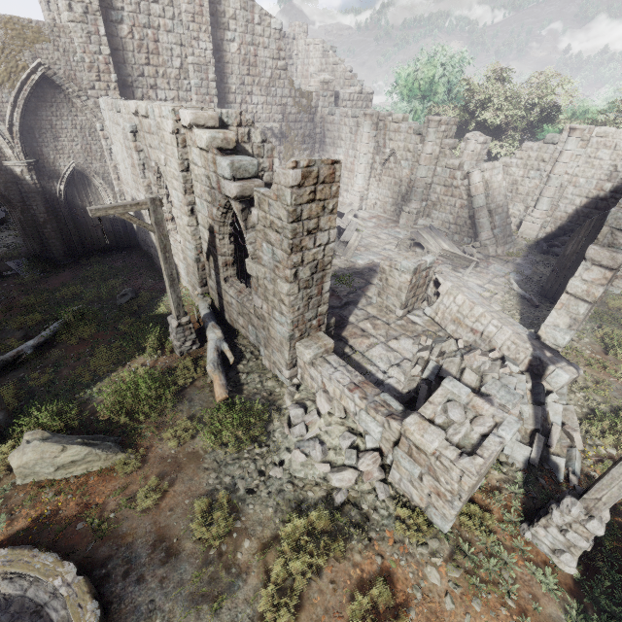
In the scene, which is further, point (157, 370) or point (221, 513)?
point (157, 370)

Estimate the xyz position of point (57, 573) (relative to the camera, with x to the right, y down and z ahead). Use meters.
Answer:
(-3.83, 3.98, 4.71)

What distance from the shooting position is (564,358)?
29.2 ft

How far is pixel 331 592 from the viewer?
4949mm

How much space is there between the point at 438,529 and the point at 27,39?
21.3m

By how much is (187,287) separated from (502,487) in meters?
13.0

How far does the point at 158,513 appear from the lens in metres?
5.90

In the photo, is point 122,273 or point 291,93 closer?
point 122,273

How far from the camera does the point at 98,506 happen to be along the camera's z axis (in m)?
5.98

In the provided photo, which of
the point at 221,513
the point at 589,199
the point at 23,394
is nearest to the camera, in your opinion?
the point at 221,513

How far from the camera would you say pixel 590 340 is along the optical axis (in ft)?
35.0

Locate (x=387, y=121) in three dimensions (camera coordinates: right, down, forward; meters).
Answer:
(4.72, -11.70, 19.25)

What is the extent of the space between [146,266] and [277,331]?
11.4m

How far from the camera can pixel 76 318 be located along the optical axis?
35.1 feet

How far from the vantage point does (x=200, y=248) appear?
10.9 meters

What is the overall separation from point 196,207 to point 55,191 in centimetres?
1049

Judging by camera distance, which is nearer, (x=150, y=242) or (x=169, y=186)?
(x=169, y=186)

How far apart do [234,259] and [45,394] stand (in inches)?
254

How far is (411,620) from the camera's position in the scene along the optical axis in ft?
15.4

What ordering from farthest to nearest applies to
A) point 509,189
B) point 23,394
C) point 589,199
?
1. point 509,189
2. point 589,199
3. point 23,394

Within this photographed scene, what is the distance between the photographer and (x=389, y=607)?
4.79 meters

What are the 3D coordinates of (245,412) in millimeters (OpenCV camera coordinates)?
(-1666, 2579, 7898)

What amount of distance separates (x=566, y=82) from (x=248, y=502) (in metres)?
30.3
